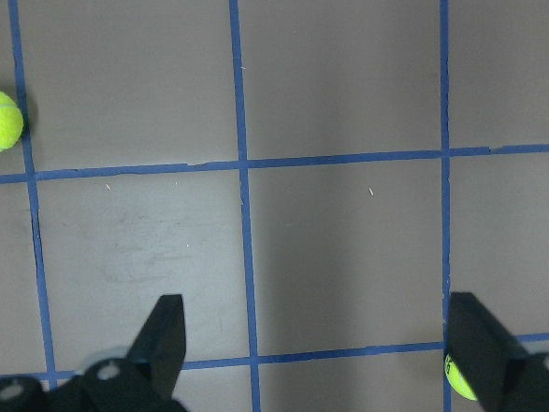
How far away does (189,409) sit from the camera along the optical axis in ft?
1.765

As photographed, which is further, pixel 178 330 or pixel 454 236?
pixel 454 236

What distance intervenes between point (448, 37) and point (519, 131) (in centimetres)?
14.0

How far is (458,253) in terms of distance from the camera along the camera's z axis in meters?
0.529

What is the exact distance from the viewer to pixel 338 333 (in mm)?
534

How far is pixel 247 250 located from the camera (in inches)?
20.33

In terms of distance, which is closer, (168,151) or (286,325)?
(168,151)

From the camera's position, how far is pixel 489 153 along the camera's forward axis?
0.515 m

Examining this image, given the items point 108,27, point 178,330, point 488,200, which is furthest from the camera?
point 488,200

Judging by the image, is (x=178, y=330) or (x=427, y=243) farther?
(x=427, y=243)

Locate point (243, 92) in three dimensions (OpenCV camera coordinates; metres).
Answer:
(-0.035, -0.128, 0.494)

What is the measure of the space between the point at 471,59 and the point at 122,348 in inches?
20.85

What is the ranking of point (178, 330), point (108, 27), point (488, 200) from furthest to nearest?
1. point (488, 200)
2. point (108, 27)
3. point (178, 330)

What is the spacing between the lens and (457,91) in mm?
504

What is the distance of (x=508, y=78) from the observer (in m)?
0.505

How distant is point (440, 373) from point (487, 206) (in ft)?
0.710

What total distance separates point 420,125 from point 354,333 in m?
0.261

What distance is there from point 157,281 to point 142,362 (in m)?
0.423

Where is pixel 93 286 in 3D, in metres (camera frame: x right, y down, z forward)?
(-0.209, 0.093, 0.514)

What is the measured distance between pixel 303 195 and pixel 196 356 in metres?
0.231

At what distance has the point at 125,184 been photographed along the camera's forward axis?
1.641 feet

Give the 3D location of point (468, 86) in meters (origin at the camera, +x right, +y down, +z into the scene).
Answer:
(0.226, -0.140, 0.504)

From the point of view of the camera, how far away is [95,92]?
1.595 ft
